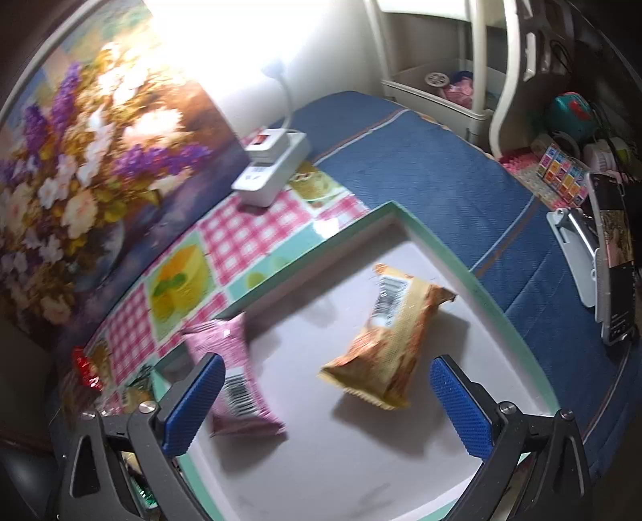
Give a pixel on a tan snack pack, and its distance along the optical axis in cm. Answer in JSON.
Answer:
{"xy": [384, 336], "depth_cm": 14.4}

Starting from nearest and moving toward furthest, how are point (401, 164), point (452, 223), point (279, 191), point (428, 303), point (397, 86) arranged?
point (428, 303)
point (452, 223)
point (401, 164)
point (279, 191)
point (397, 86)

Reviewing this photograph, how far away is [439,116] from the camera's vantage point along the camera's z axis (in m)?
0.321

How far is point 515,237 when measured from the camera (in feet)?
0.614

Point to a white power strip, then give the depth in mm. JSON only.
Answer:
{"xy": [273, 168], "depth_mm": 263}

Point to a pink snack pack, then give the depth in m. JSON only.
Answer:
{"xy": [237, 380], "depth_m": 0.168}

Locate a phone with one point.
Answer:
(614, 256)

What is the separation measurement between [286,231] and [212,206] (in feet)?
0.463

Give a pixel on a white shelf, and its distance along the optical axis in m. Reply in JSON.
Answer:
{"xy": [441, 92], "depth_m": 0.355}

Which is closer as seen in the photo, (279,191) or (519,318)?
(519,318)

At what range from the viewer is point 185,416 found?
0.067 m

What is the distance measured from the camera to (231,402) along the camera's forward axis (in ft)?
0.527

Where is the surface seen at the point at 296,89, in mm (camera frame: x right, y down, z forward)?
(-53, -353, 347)

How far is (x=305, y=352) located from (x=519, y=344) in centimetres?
17.0

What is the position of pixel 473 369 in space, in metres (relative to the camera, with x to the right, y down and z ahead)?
(0.115, 0.068, 0.157)

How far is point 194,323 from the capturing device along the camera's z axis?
0.244 meters

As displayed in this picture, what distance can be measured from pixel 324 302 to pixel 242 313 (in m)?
0.072

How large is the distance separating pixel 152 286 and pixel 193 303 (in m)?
0.103

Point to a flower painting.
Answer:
(100, 140)

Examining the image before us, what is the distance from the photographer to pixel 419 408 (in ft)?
0.517

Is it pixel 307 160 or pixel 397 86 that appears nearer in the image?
pixel 307 160

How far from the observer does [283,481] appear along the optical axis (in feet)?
0.512

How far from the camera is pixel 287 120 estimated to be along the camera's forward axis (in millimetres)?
272
